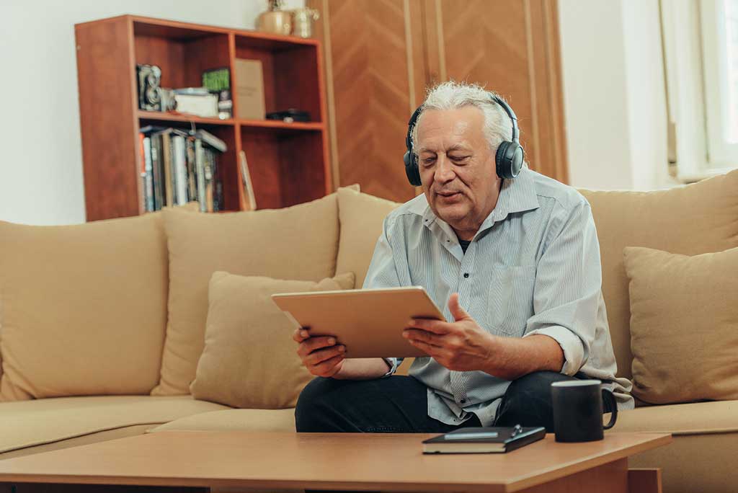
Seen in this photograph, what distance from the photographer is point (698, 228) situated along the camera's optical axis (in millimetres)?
2111

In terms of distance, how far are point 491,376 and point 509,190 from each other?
398 millimetres

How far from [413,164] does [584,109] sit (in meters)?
1.73

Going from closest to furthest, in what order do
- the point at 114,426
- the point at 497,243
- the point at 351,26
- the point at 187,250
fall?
1. the point at 497,243
2. the point at 114,426
3. the point at 187,250
4. the point at 351,26

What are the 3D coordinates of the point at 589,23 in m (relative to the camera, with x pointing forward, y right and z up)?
(3.54, 0.83, 0.84)

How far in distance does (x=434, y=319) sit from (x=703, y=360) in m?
0.67

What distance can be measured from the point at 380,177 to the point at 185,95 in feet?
3.06

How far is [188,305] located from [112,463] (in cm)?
117

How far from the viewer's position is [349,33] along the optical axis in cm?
428

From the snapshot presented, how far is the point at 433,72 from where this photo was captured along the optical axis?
4047 millimetres

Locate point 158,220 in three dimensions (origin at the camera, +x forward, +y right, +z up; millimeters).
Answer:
(2861, -636, 77)

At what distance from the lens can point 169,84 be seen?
157 inches

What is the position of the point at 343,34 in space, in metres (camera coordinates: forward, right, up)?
(4.30, -0.12, 0.97)

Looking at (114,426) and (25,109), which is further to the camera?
(25,109)

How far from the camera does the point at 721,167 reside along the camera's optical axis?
3.46m

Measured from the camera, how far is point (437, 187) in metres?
1.94

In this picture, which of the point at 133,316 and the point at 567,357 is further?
the point at 133,316

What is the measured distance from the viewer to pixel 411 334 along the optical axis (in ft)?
5.26

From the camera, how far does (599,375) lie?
1820 millimetres

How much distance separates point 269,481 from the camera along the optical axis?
1.28 m

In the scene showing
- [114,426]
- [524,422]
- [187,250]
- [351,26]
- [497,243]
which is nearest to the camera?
[524,422]

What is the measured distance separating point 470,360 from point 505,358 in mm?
68

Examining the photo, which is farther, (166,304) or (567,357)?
(166,304)
